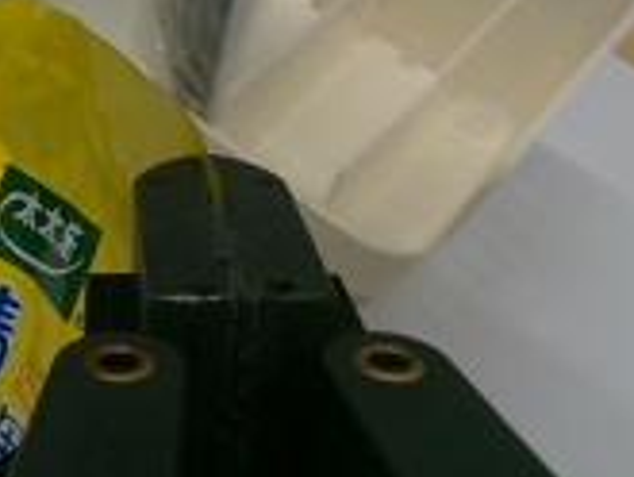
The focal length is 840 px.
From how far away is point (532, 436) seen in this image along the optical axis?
12.52 inches

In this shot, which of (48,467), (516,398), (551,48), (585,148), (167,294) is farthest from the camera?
(585,148)

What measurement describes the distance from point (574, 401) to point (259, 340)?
26.8cm

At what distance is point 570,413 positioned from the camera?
0.326m

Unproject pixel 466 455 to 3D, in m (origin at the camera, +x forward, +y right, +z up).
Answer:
(0.065, 0.010, -0.015)

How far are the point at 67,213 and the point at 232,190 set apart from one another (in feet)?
0.174

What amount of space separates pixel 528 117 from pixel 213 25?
156 mm

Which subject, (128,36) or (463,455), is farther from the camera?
(128,36)

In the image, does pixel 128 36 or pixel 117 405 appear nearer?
pixel 117 405

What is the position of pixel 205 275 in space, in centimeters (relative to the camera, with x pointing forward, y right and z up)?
(8.5, -1.2, -0.4)

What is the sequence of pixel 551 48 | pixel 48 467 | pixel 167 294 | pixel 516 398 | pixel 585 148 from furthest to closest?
1. pixel 585 148
2. pixel 551 48
3. pixel 516 398
4. pixel 167 294
5. pixel 48 467

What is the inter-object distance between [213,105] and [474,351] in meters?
0.131

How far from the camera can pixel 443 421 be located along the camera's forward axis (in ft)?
0.226

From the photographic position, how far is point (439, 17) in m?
0.372

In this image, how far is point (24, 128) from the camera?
0.509ft

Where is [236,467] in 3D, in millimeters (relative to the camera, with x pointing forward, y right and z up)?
(85, -8, -23)

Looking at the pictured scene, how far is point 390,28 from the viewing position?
1.279 ft

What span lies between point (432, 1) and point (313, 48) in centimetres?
5.7

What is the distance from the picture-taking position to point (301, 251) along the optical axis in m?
0.093

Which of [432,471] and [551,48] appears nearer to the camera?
[432,471]

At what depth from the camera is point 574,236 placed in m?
0.369

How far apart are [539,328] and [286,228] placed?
261mm

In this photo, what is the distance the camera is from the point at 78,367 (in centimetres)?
7.0
